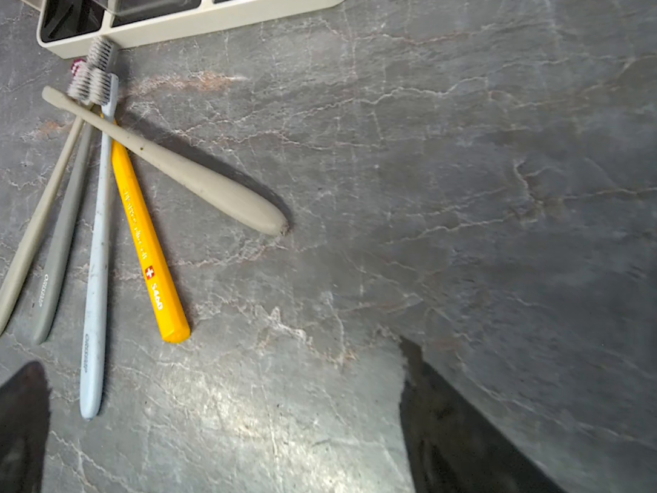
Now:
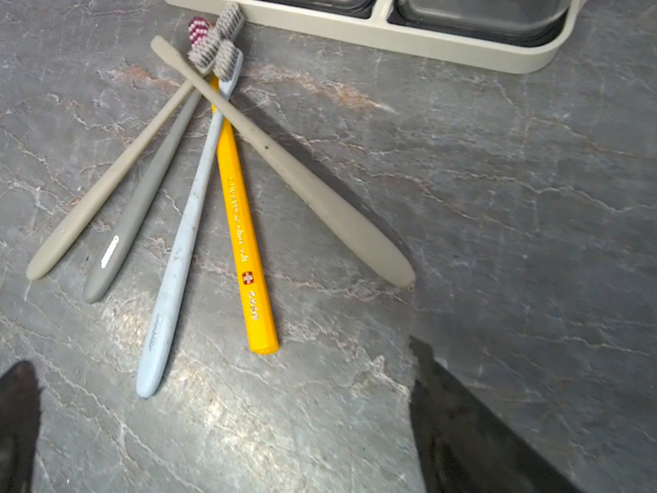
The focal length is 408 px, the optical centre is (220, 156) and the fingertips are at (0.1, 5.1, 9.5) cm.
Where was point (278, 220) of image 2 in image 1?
[173, 211]
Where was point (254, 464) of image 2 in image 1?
[190, 454]
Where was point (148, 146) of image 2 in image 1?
[60, 186]
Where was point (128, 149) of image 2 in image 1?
[44, 193]
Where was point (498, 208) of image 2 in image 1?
[345, 131]
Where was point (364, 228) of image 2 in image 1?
[235, 192]
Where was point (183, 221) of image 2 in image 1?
[93, 240]
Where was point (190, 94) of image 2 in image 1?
[82, 127]
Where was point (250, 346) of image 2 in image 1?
[163, 336]
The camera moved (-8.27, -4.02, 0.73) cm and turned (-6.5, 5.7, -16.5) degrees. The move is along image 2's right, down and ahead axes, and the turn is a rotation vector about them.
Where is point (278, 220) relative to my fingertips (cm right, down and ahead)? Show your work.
Same point in image 1: (173, 211)
Lens distortion: small
Corrected for the turn = (173, 211) rotated by (6.5, -5.7, 16.5) degrees = (125, 144)
Shift in x = 125 - 278 = -153 px
Pixels from centre = 125 - 220 = -95 px
Depth = (focal length * move right - pixels from centre * move ahead) / shift = (408 * (-8.27) - (-95) * 0.73) / (-153) = (-3374.16 - (-69.35)) / (-153) = -3304.81 / (-153) = 21.6 cm
Right of the camera: about 3.0 cm
Down from the camera: about 3.1 cm
From the fingertips = (right, down, depth) - fingertips = (3.0, 3.1, 21.6) - (0.1, 5.1, 9.5) = (2.9, -2.0, 12.1) cm
Between the fingers? no
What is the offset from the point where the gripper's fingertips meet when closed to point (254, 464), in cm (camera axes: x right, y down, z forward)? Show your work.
Same point in image 1: (190, 454)
Lens distortion: small
Corrected for the turn = (190, 454) rotated by (6.5, -5.7, 16.5) degrees = (79, 369)
Shift in x = 79 - 254 = -175 px
Pixels from centre = 79 - 220 = -141 px
Depth = (focal length * move right - pixels from centre * move ahead) / shift = (408 * (-8.27) - (-141) * 0.73) / (-175) = (-3374.16 - (-102.93)) / (-175) = -3271.23 / (-175) = 18.7 cm
Right of the camera: about 1.5 cm
Down from the camera: about 13.2 cm
From the fingertips = (right, down, depth) - fingertips = (1.5, 13.2, 18.7) - (0.1, 5.1, 9.5) = (1.4, 8.1, 9.2) cm
Between the fingers? no
